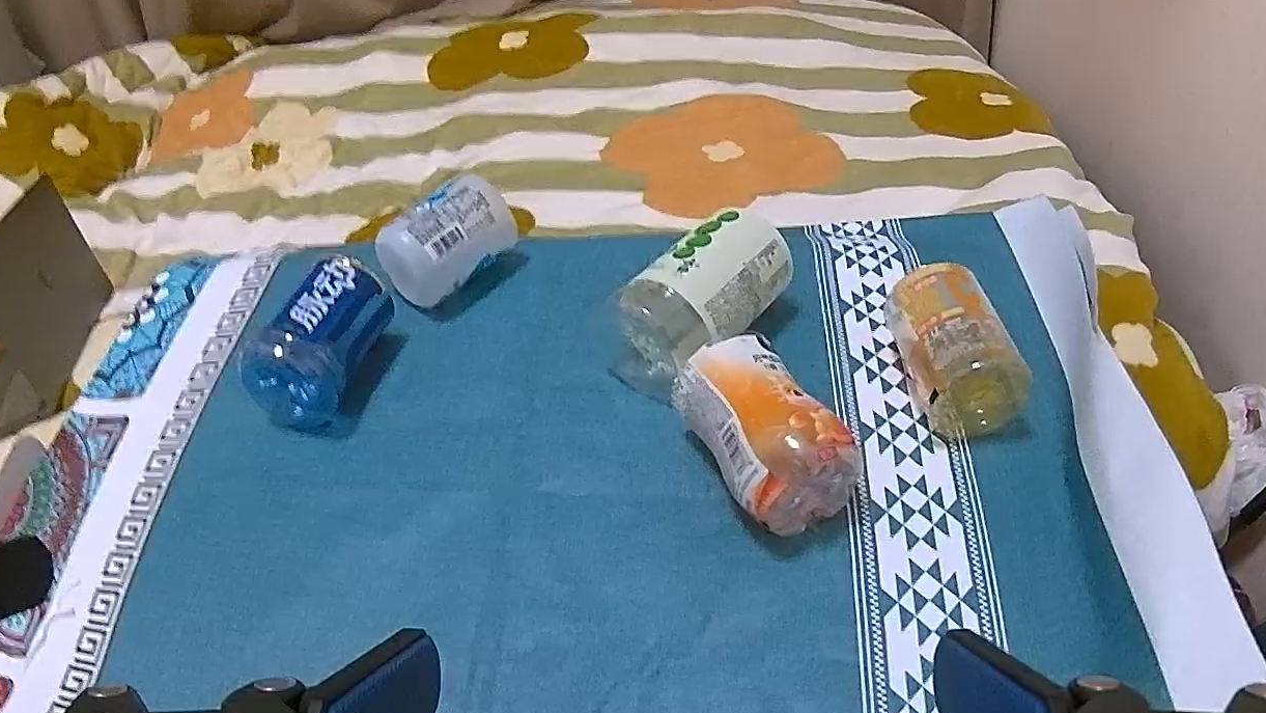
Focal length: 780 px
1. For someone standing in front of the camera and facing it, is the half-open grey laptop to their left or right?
right
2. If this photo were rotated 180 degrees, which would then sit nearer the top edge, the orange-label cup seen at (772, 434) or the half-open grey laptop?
the orange-label cup
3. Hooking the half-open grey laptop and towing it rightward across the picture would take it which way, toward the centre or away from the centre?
toward the centre
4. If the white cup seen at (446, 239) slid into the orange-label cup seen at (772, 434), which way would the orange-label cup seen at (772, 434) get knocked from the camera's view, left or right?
right
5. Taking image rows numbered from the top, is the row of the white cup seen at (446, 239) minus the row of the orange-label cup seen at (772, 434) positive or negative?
negative
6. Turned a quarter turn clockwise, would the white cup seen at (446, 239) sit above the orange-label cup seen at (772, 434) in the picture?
yes
